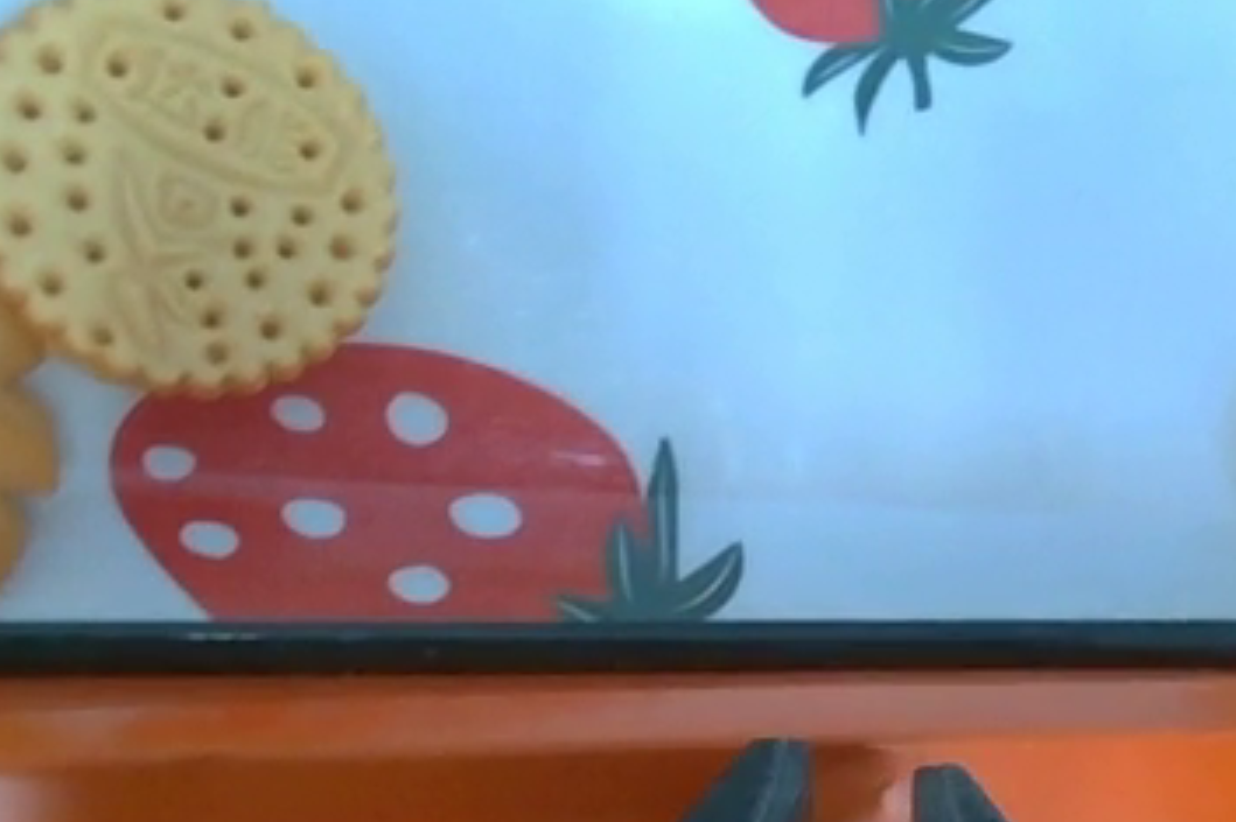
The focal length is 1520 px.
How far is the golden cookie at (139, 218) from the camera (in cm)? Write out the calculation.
Real size: about 4.5 cm
Edge pixels: (38, 325), (306, 43)
Size in the image = sqrt((306 - 38)^2 + (325 - 43)^2) = 389 px
Depth = focal length * real size / size in the image = 1520 * 4.5 / 389 = 17.6 cm
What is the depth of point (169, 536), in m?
0.18
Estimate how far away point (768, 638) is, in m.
0.22
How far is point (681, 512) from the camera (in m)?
0.21
